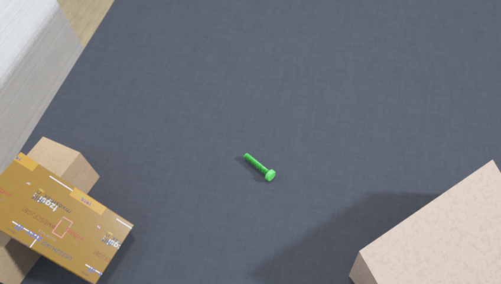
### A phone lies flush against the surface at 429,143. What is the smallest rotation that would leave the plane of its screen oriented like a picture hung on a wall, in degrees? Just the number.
90

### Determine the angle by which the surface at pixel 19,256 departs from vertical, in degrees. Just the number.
0

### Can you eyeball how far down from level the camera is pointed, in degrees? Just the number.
56

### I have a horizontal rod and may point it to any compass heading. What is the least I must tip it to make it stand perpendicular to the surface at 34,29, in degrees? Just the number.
0

